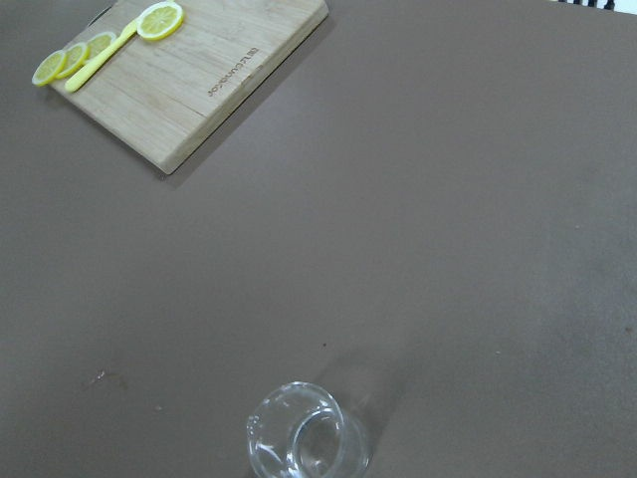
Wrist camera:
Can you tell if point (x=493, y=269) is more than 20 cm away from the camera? Yep
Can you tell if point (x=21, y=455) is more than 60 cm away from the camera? Nope
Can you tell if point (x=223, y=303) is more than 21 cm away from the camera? Yep
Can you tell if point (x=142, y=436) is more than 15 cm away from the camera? Yep
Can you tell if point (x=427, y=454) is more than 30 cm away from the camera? Nope
